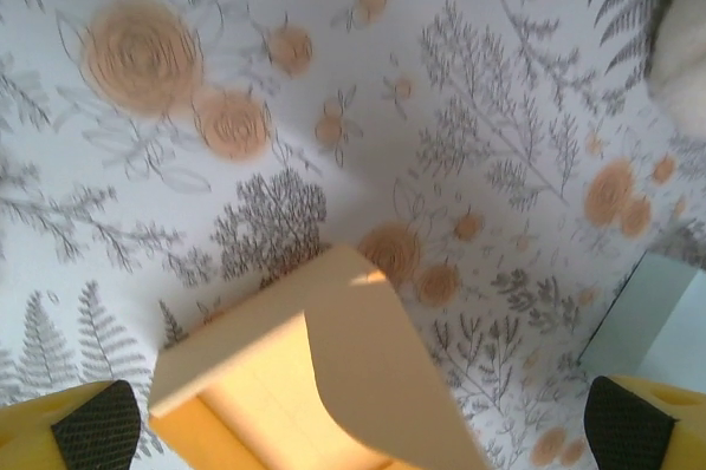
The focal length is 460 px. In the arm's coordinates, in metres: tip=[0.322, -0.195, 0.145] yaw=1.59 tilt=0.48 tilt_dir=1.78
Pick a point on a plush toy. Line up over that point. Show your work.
Plush toy: at (687, 66)
Going straight down, the gripper lands at: (222, 218)
Error right in the image ≈ 0.241 m
Error up in the image ≈ 0.057 m
Image right, in the arm's axes = (cos(yaw), sin(yaw)) = (cos(1.59), sin(1.59)) = (-0.019, 1.000)
Image up, in the arm's axes = (-sin(yaw), cos(yaw)) = (-1.000, -0.019)
Move = error right × image right + error up × image up = 0.241 × (-0.019, 1.000) + 0.057 × (-1.000, -0.019) = (-0.062, 0.240) m
Target = tip + move = (0.322, -0.195) + (-0.062, 0.240) = (0.260, 0.045) m
Length of the move = √((-0.062)² + 0.240²) = 0.248 m
Lined up already (within 0.02 m)? 0.248 ≥ 0.02, so no
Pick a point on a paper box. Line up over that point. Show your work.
Paper box: at (306, 402)
Going straight down, the gripper lands at: (222, 218)
Error right in the image ≈ 0.030 m
Error up in the image ≈ -0.109 m
Image right, in the arm's axes = (cos(yaw), sin(yaw)) = (cos(1.59), sin(1.59)) = (-0.019, 1.000)
Image up, in the arm's axes = (-sin(yaw), cos(yaw)) = (-1.000, -0.019)
Move = error right × image right + error up × image up = 0.030 × (-0.019, 1.000) + (-0.109) × (-1.000, -0.019) = (0.108, 0.032) m
Target = tip + move = (0.322, -0.195) + (0.108, 0.032) = (0.430, -0.163) m
Length of the move = √(0.108² + 0.032²) = 0.113 m
Lined up already (within 0.02 m)? 0.113 ≥ 0.02, so no
